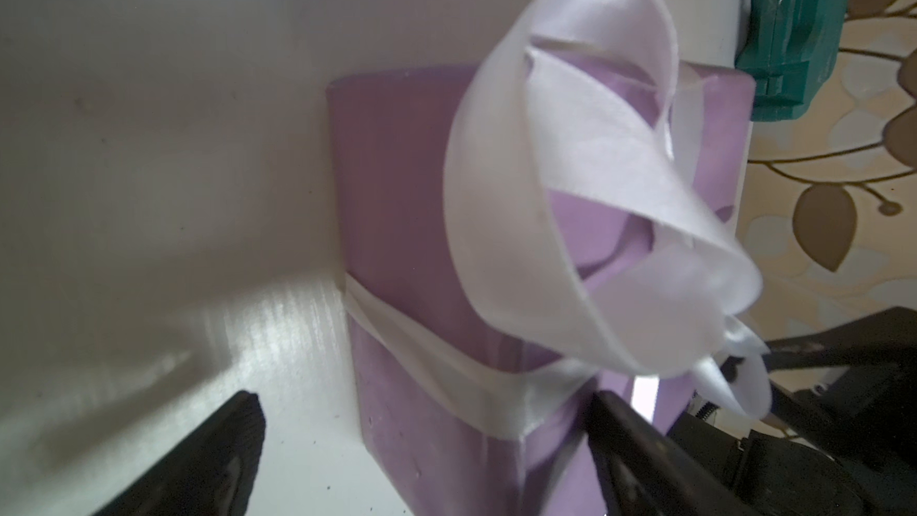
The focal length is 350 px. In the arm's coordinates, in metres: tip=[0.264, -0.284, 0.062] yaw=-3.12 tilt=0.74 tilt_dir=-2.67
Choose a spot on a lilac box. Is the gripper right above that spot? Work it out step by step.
Lilac box: at (452, 473)
Where the gripper would land: (426, 409)
Offset right in the picture ≈ 0.001 m
Offset up in the picture ≈ -0.012 m
Picture right, in the arm's axes = (cos(yaw), sin(yaw)) = (cos(-3.12), sin(-3.12)) = (-1.000, -0.022)
Picture up, in the arm's axes = (-sin(yaw), cos(yaw)) = (0.022, -1.000)
Move = offset right * picture right + offset up * picture up = 0.001 * (-1.000, -0.022) + (-0.012) * (0.022, -1.000) = (-0.001, 0.012) m
Target = tip + move = (0.264, -0.284) + (-0.001, 0.012) = (0.263, -0.272) m
Distance to move = sqrt((-0.001)^2 + 0.012^2) = 0.012 m
Lined up (within 0.02 m)? 0.012 < 0.02, so yes
